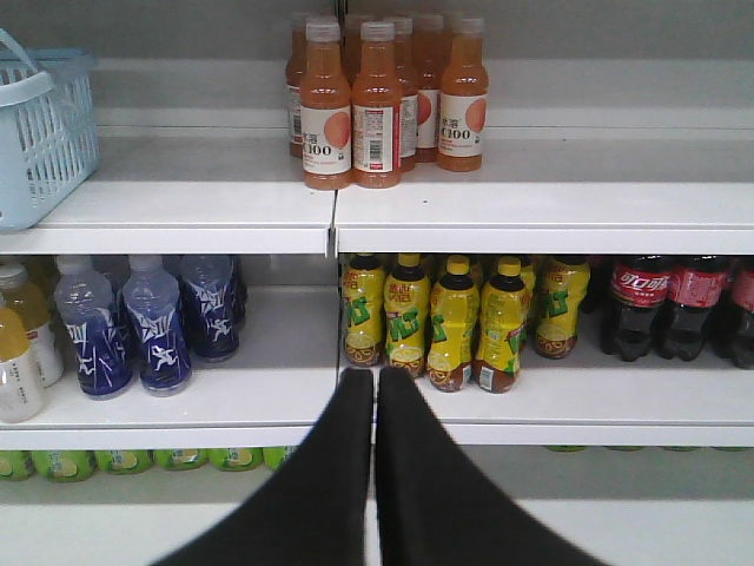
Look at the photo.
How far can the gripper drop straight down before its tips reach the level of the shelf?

204 millimeters.

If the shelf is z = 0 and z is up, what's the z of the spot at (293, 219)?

0 millimeters.

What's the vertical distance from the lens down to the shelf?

290 millimeters.

